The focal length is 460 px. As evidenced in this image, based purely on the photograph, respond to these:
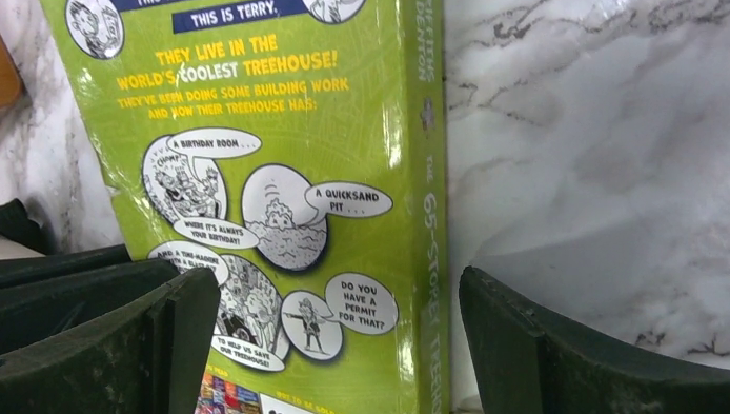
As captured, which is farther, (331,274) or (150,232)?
(150,232)

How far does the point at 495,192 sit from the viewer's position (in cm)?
14.1

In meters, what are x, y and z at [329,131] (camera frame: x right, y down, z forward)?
(-0.010, -0.022, 0.135)

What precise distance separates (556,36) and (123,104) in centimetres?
14.5

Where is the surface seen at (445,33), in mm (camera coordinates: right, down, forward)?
(24, -51, 136)

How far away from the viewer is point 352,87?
0.127 metres

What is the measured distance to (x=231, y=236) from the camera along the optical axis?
169 millimetres

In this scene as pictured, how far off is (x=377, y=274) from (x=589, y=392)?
0.080 m

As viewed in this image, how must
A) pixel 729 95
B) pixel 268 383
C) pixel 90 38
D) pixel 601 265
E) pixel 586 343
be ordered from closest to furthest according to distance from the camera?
pixel 586 343 → pixel 729 95 → pixel 601 265 → pixel 90 38 → pixel 268 383

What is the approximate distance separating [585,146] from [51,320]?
0.201m

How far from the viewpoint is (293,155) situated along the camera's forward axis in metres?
0.143

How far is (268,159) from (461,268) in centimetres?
7.3

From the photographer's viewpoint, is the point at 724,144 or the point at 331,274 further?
the point at 331,274

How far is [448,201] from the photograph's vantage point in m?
0.149

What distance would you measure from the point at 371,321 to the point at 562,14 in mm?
103

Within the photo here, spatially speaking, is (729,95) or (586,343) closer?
(586,343)

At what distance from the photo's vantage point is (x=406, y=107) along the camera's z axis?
0.123m

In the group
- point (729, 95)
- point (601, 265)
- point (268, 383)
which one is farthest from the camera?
point (268, 383)

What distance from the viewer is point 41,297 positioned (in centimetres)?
17.0

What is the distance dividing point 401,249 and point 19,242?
0.273m

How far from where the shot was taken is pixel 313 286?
155mm

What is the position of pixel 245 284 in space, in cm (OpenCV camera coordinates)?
(-4.5, 3.0, 17.2)

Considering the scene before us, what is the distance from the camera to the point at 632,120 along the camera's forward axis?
118 millimetres
